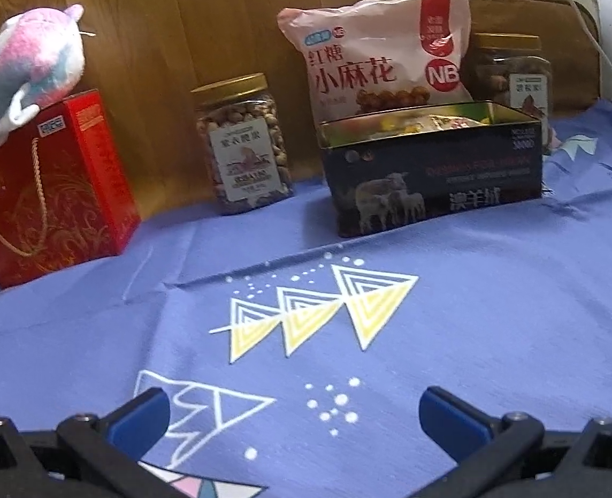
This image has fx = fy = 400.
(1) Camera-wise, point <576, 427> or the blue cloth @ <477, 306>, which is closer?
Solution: point <576, 427>
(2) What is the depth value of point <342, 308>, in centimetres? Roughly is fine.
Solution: ~27 cm
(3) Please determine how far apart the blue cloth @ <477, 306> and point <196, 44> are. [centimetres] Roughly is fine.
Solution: ~45 cm
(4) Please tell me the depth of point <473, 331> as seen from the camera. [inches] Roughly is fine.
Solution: ~9 in
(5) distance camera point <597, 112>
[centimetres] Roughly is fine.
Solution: ~51 cm
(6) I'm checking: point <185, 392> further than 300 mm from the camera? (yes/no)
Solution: no
